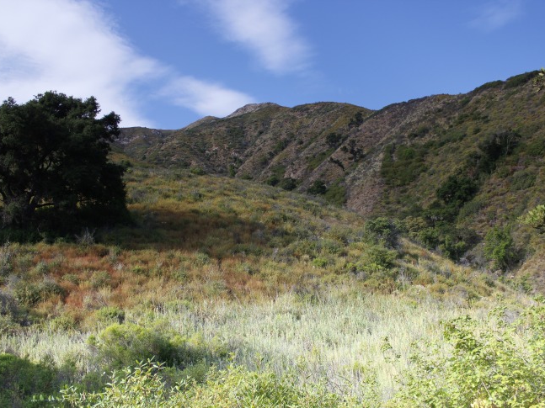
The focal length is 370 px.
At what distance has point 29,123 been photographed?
1406 centimetres

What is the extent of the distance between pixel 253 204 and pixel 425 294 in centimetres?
1330

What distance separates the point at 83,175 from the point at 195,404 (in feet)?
44.9

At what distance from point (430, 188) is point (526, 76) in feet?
82.0

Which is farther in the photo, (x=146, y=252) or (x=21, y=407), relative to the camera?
(x=146, y=252)

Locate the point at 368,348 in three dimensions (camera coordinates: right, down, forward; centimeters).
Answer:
(135, 205, 520)

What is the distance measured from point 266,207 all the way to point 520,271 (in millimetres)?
16971

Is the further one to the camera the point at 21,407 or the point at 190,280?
the point at 190,280

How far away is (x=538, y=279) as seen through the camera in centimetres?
2212

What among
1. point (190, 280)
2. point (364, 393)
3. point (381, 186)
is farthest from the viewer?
point (381, 186)

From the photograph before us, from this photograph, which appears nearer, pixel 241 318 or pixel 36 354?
pixel 36 354

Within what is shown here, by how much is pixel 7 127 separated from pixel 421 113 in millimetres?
61086

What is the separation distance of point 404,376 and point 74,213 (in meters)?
14.6

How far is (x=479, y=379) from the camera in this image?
8.56 ft

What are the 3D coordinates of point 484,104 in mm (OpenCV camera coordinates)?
(29800, -13957, 52053)

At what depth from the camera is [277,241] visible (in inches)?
650

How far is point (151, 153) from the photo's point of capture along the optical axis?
240 ft

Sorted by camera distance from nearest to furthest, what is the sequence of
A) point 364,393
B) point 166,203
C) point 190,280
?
point 364,393 → point 190,280 → point 166,203

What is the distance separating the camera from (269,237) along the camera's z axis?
16906 mm

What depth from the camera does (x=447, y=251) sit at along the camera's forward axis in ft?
94.6

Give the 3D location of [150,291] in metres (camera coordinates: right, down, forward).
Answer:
(-3.46, 2.48, 10.33)

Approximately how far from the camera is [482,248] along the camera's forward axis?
29.1 meters

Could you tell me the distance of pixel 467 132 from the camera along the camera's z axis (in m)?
47.3
